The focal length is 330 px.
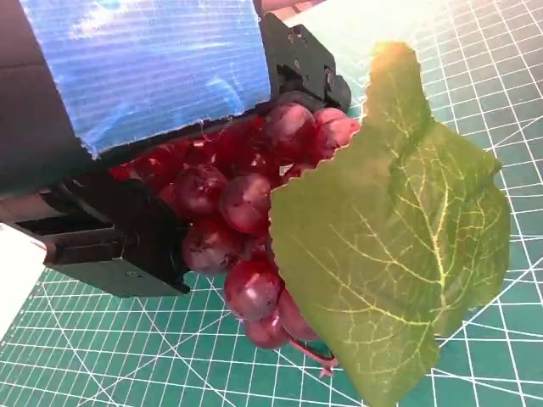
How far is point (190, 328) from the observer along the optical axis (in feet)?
0.454

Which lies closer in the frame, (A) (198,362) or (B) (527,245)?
(B) (527,245)

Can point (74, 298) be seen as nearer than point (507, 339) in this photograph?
No

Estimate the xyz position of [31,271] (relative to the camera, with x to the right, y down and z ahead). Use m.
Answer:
(-0.174, 0.048, 0.240)

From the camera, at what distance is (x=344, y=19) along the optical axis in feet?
0.749

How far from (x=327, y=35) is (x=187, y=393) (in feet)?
0.739

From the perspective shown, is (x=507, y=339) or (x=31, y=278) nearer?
(x=507, y=339)

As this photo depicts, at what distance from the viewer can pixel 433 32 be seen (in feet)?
0.564

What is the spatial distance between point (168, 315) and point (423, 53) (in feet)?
0.579

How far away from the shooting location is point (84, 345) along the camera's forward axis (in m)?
0.166

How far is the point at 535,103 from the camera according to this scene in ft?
0.390

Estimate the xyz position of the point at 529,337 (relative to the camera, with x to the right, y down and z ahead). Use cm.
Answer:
(6.4, 3.3, 8.2)

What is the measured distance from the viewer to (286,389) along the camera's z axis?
0.343 ft

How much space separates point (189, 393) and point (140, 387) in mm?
27

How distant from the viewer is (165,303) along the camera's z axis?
0.505 feet

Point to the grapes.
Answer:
(247,220)

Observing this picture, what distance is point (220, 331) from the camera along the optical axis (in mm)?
130

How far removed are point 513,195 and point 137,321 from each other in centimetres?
16.0
